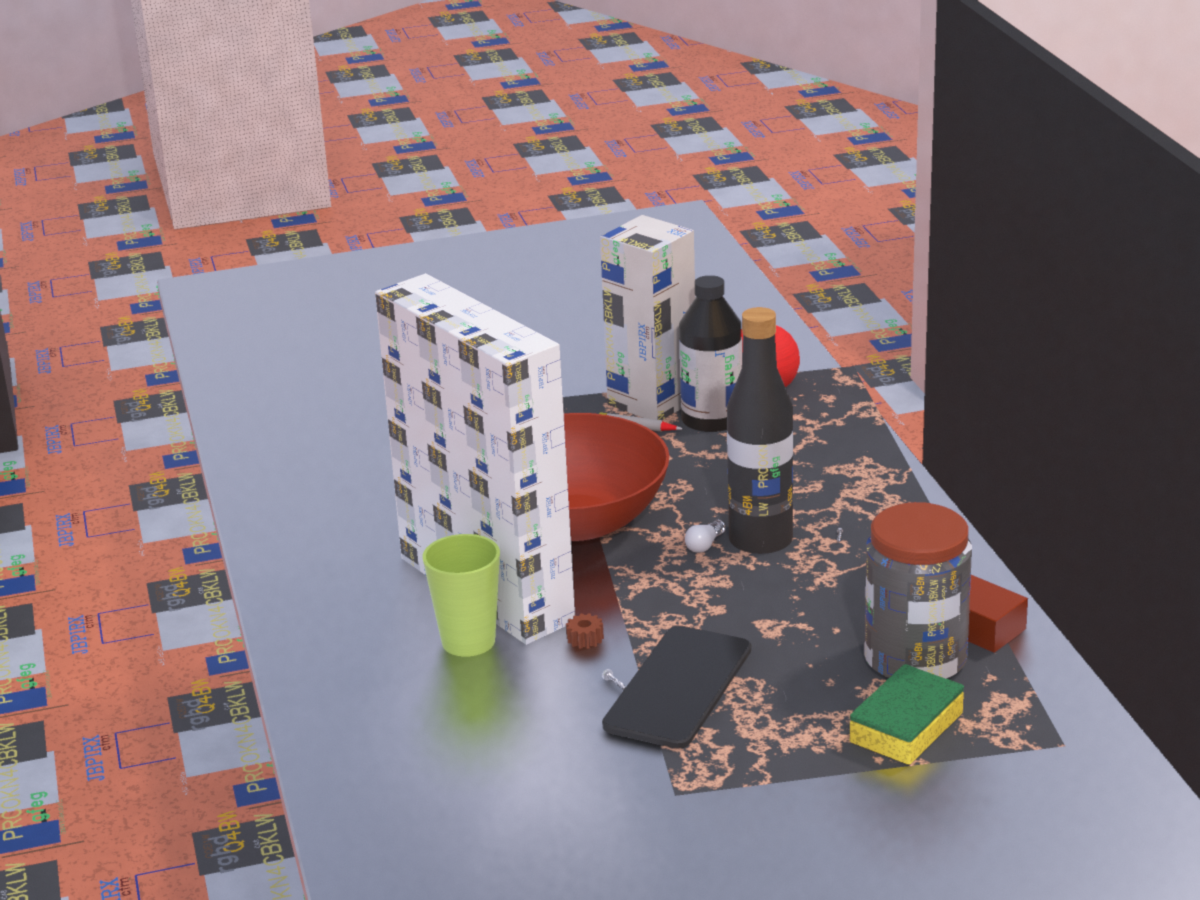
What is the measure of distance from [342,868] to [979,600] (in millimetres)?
600

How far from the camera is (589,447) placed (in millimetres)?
2207

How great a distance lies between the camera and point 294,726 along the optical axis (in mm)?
1880

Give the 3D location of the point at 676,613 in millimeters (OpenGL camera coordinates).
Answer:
(68, -145, -2005)

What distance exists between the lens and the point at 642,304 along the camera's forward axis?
7.420 ft

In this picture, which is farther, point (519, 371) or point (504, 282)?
point (504, 282)

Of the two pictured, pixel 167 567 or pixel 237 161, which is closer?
pixel 167 567

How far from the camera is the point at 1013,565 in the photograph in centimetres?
286.0

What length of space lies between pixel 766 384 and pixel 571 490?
26.9cm

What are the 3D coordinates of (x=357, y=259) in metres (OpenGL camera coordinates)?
(-0.292, 0.229, -2.712)

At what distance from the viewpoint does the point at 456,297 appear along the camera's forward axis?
1.953 metres

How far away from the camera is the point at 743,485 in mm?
2057

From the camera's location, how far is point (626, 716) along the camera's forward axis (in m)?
1.858

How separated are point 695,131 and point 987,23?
8.360 ft

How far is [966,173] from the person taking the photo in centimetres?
279.9

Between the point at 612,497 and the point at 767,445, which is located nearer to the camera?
the point at 767,445

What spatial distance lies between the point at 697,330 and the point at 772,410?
0.250 metres
